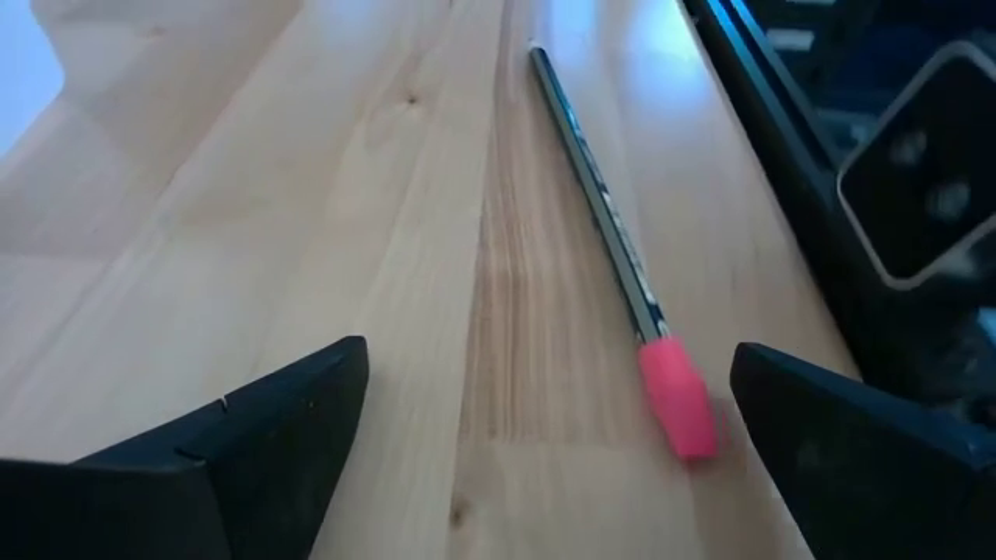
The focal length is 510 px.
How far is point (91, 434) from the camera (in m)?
0.102
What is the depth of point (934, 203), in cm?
11.2
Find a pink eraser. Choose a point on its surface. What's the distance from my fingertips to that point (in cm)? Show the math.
Where the fingertips would meet: at (549, 373), depth ≈ 11.0 cm
Pink eraser: at (673, 380), depth ≈ 10.8 cm
Ahead = object depth - fingertip depth = 10.8 - 11.0 = -0.2 cm
Right of the fingertips ≈ 2.7 cm
Down from the fingertips ≈ 0.1 cm
Total distance = sqrt(ahead^2 + right^2 + down^2) = sqrt((-0.2)^2 + 2.7^2 + 0.1^2) = 2.7 cm
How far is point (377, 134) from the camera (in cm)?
17.3
